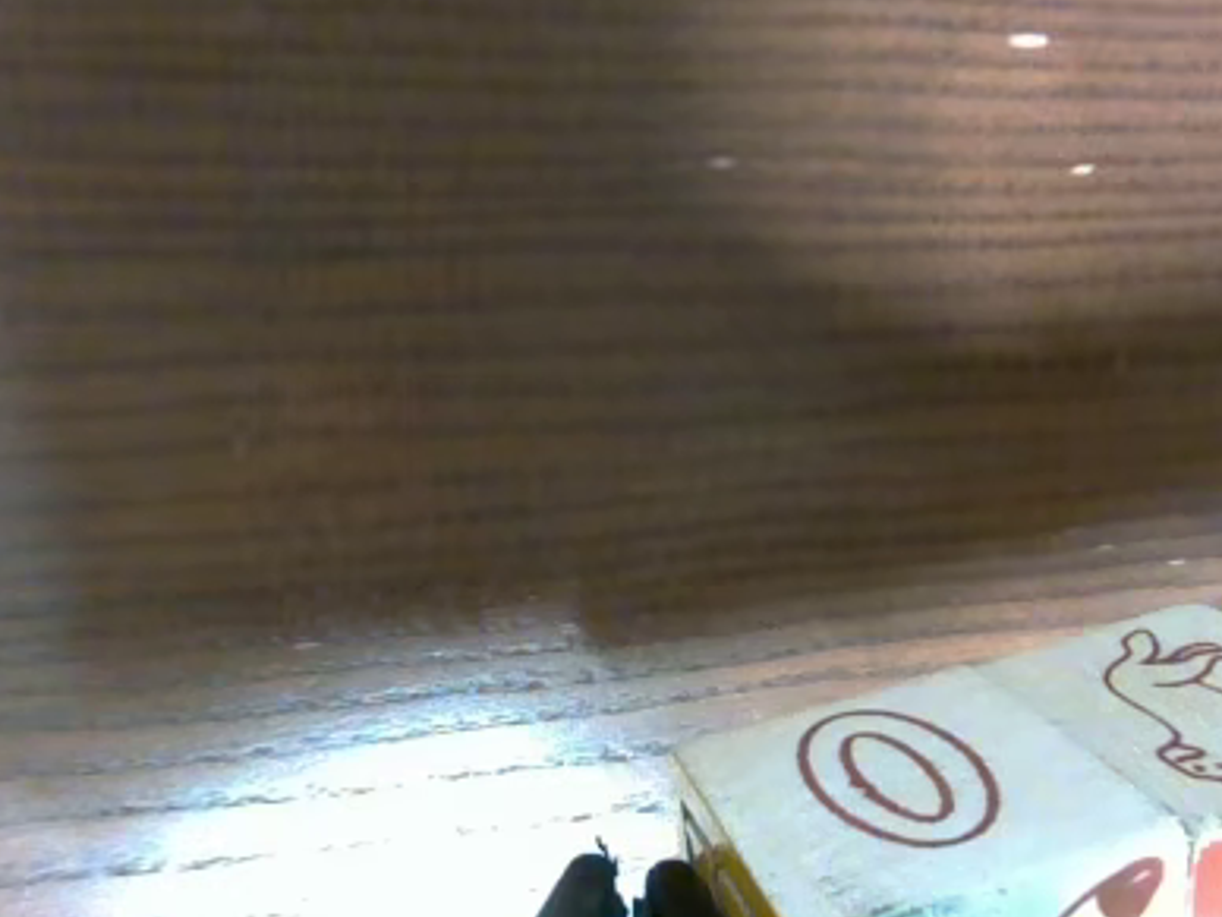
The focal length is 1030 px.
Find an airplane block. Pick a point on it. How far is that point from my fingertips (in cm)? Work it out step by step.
Where the fingertips would meet: at (627, 911), depth ≈ 9.5 cm
Airplane block: at (940, 865), depth ≈ 8.1 cm
Forward = object depth - fingertip depth = 8.1 - 9.5 = -1.4 cm
Right of the fingertips ≈ 2.5 cm
Down from the fingertips ≈ -0.9 cm
Straight-line distance = √(forward² + right² + down²) = √((-1.4)² + 2.5² + (-0.9)²) = 3.0 cm
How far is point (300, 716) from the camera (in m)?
0.119
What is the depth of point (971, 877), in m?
0.079
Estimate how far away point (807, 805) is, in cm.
8.7
